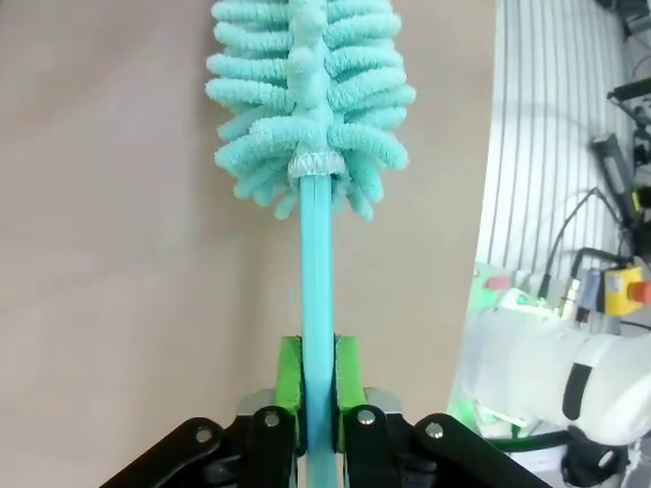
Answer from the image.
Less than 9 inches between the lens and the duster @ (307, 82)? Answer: yes
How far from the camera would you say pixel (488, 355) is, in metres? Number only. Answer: 0.481
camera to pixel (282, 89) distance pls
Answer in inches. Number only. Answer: 4.8
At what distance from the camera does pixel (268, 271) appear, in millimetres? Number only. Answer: 296
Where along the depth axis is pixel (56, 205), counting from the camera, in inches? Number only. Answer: 9.7
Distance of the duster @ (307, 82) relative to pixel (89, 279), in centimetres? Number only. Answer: 21.9
